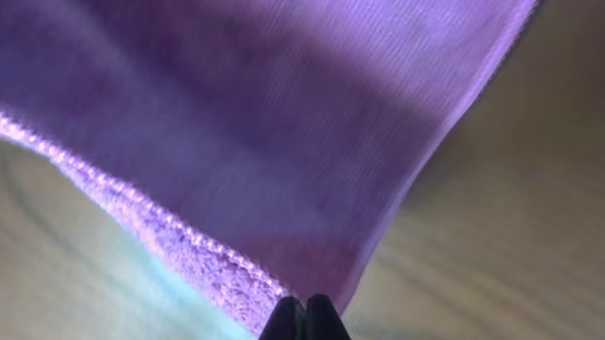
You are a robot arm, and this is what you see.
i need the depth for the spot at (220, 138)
6.7 inches.
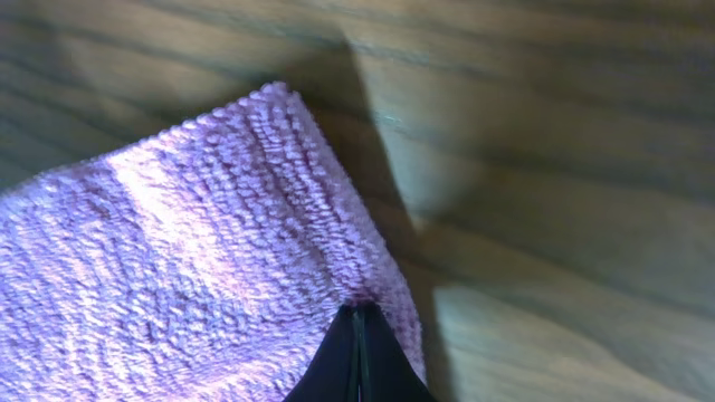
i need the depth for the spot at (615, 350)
3.5 inches.
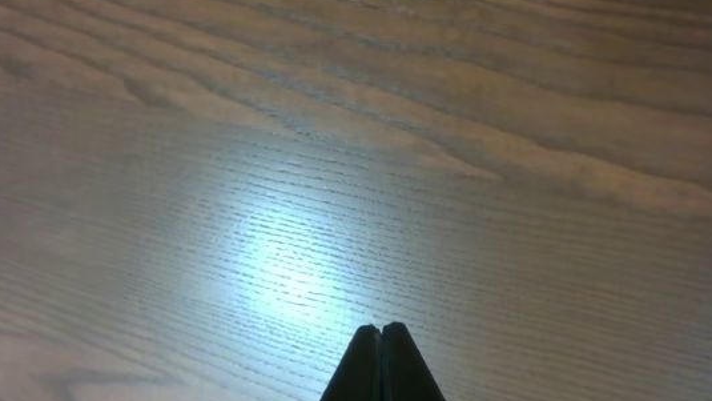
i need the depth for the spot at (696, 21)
6.9 inches.
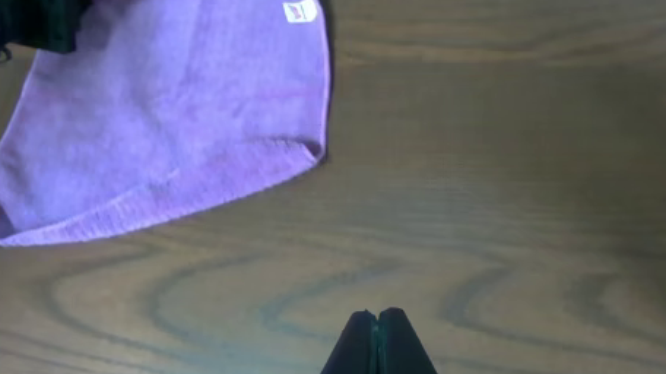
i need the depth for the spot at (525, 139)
14.8 inches.
